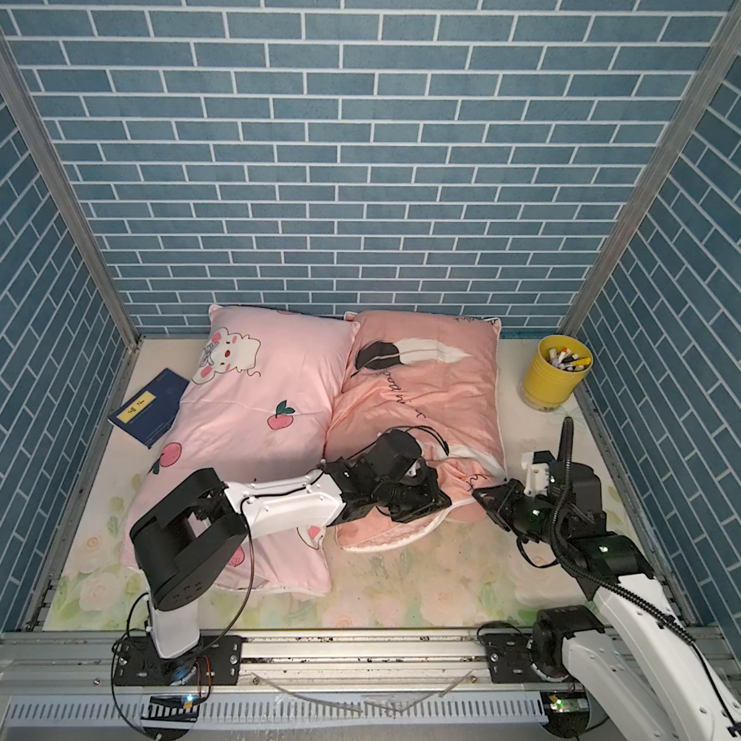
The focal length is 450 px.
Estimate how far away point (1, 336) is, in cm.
77.7
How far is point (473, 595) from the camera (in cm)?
82.5
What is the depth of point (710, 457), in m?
0.799
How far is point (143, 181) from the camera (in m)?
0.935
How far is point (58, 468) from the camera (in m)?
0.943
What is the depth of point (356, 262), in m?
1.090
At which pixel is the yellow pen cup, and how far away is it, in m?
(559, 366), 0.990 m
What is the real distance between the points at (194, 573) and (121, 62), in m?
0.829
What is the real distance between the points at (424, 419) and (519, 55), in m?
0.666
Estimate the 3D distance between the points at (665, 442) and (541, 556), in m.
0.341
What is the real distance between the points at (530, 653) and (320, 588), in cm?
36.0
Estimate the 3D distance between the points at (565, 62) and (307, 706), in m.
1.144
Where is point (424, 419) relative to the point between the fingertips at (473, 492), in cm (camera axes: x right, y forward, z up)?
-6.2, 13.0, 11.9
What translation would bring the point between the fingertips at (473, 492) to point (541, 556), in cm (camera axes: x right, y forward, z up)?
14.5, 5.0, -13.5
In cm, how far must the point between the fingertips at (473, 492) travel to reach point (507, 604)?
21.0
